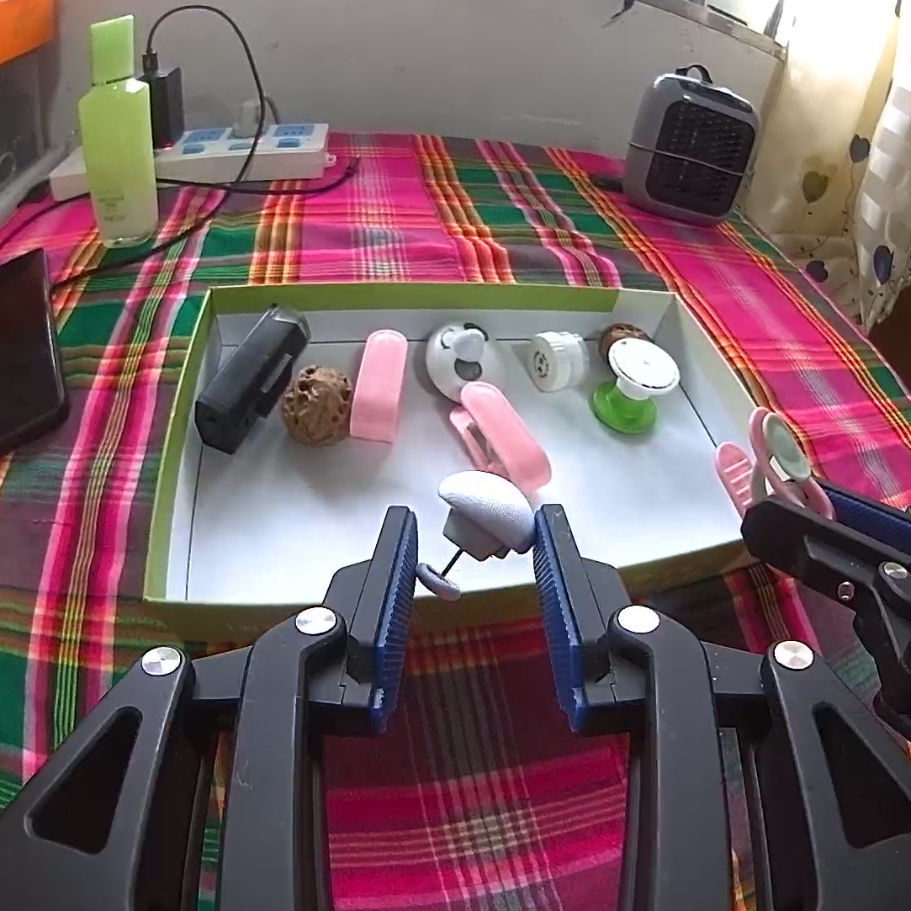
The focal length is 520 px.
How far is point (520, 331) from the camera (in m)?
0.263
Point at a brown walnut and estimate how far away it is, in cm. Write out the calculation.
Position in the image: (316, 405)
Edges: (312, 447), (319, 365)
Apparent span = sqrt((319 - 312)**2 + (447 - 365)**2) = 82 px
Real span ~ 3.1 cm
Distance from the camera = focal length * real span / apparent span = 520 * 3.1 / 82 = 19.7 cm
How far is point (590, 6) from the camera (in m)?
0.479
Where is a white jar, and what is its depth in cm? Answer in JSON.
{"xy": [558, 361], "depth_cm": 22.8}
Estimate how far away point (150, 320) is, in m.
0.236
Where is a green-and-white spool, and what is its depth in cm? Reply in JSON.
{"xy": [630, 386], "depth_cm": 21.7}
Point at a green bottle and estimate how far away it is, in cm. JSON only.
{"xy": [117, 146], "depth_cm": 23.7}
